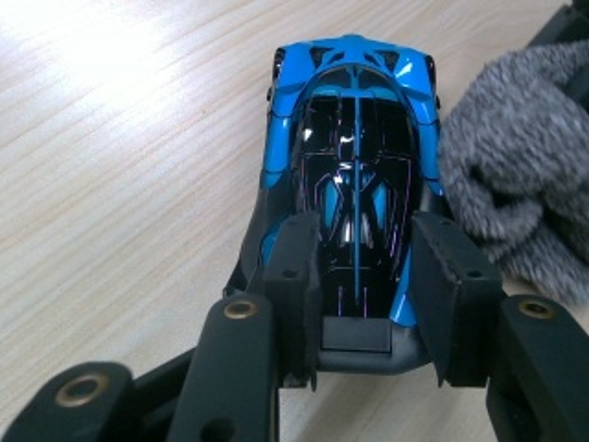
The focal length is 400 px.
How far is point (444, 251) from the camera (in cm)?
7.9
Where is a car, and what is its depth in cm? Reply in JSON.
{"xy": [350, 170], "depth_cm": 10.2}
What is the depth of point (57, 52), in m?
0.195
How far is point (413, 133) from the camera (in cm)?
11.7
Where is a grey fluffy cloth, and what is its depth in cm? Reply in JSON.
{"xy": [553, 179], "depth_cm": 11.6}
